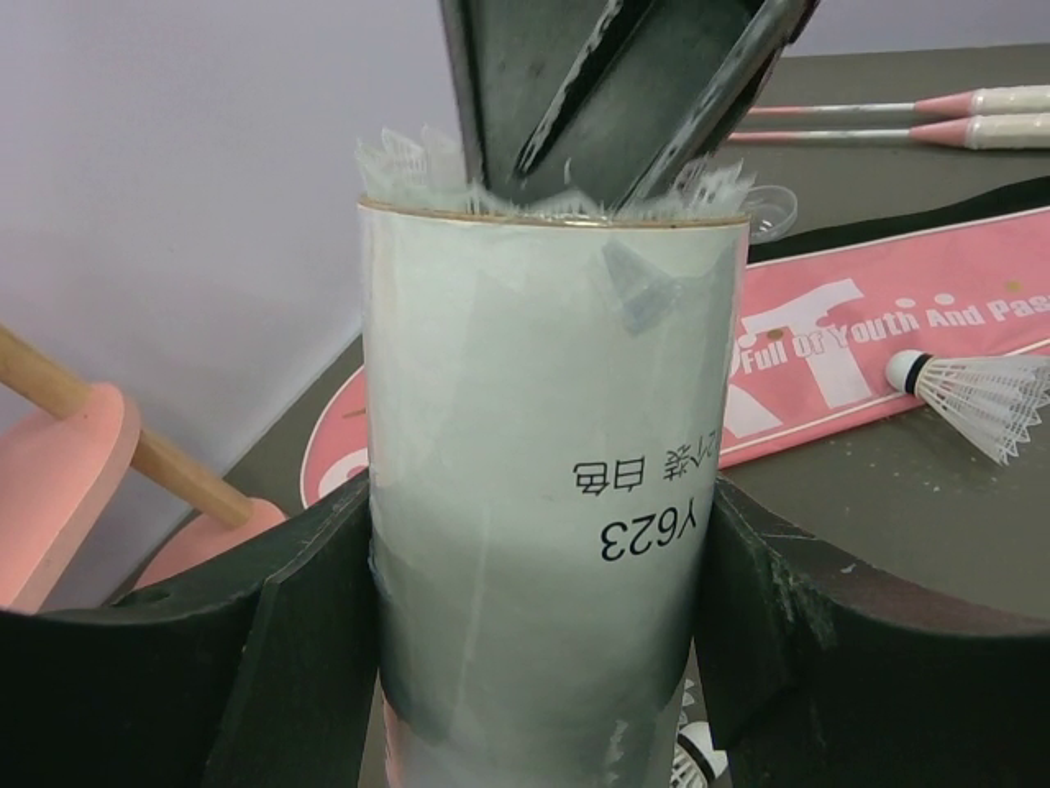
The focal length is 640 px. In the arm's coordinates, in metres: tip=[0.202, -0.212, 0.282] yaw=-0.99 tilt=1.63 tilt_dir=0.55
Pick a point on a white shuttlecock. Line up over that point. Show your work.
White shuttlecock: pixel (990, 398)
Going straight down, the gripper lands at: (752, 764)
Offset right in the image ≈ 0.172 m
Offset up in the image ≈ 0.150 m
Image right, in the arm's axes = (cos(yaw), sin(yaw)) = (cos(-0.99), sin(-0.99)) = (0.549, -0.836)
Image up, in the arm's axes = (-sin(yaw), cos(yaw)) = (0.836, 0.549)
Move = offset right · image right + offset up · image up = 0.172 · (0.549, -0.836) + 0.150 · (0.836, 0.549) = (0.220, -0.061) m
Goal = tip + move = (0.202, -0.212) + (0.220, -0.061) = (0.422, -0.273) m
Length of the move = √(0.220² + (-0.061)²) = 0.228 m
Lined up before the move (within 0.02 m)? 0.228 ≥ 0.02, so no
